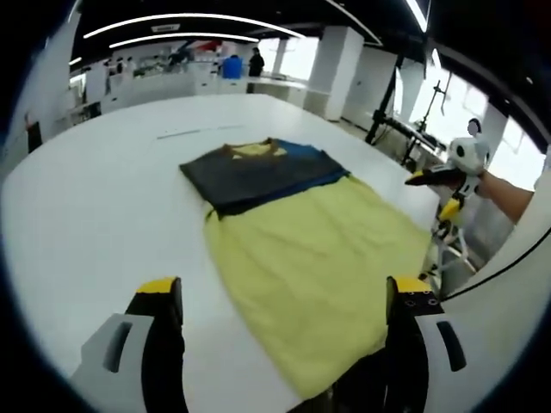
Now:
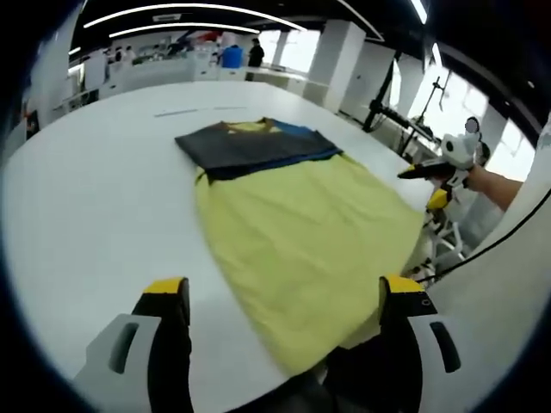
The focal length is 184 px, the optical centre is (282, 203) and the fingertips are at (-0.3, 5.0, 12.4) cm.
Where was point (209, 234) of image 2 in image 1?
[224, 276]
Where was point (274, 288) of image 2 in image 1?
[288, 326]
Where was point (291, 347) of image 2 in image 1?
[306, 375]
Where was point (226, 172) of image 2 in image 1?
[235, 206]
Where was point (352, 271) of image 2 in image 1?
[361, 302]
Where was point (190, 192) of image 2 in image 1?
[200, 229]
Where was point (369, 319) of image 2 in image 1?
[377, 344]
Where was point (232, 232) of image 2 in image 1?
[246, 273]
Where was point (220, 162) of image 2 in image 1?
[229, 196]
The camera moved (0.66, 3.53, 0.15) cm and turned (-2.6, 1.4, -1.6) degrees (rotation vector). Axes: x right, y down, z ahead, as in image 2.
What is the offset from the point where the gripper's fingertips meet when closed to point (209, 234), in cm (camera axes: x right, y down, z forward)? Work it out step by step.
Match in image 1: (224, 276)
Lens distortion: too large to triangulate
Estimated depth: about 17.8 cm
Right of the camera: about -7.6 cm
Down from the camera: about 3.2 cm
Offset = (right, down, depth) - fingertips = (-7.6, 3.2, 17.8) - (-0.3, 5.0, 12.4) = (-7.3, -1.8, 5.4) cm
Would the fingertips close on that exact spot? no
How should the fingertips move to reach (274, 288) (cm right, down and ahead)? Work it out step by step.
Match in image 1: (288, 326)
Lens distortion: too large to triangulate
Estimated depth: about 15.4 cm
Right of the camera: about -0.7 cm
Down from the camera: about 7.7 cm
Offset = (right, down, depth) - fingertips = (-0.7, 7.7, 15.4) - (-0.3, 5.0, 12.4) = (-0.4, 2.7, 3.0) cm
Would the fingertips close on that exact spot? no
